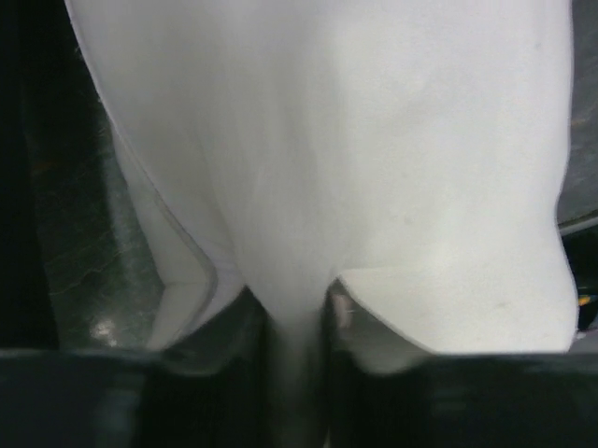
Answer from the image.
How much farther the point at <129, 340> is than the point at <591, 428> from the camera: 0.294 m.
Of the point at <311, 389> and the point at <572, 429>, the one farther from the camera is the point at <311, 389>.
The distance from the camera to the point at <161, 406> is 0.034 m.
